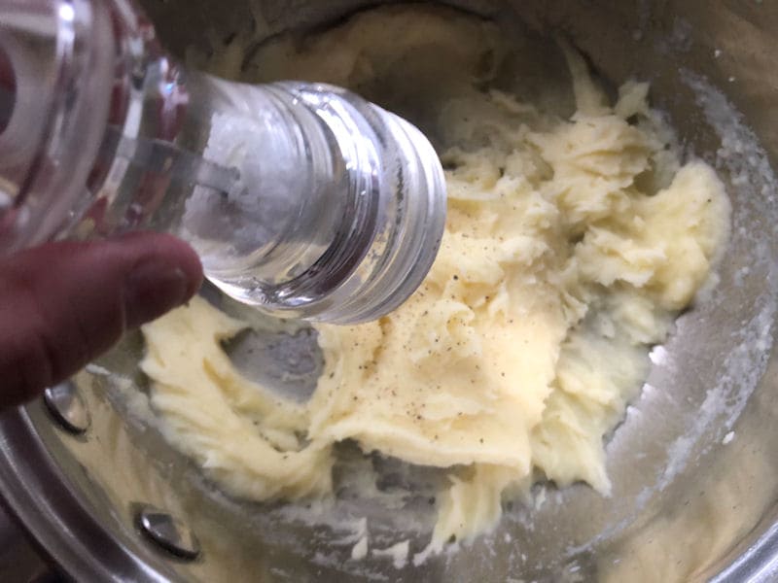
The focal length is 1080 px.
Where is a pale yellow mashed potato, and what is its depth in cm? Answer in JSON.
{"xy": [487, 295], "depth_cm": 30.5}
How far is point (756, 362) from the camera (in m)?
0.29
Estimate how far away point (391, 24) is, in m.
0.33
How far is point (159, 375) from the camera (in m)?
0.29
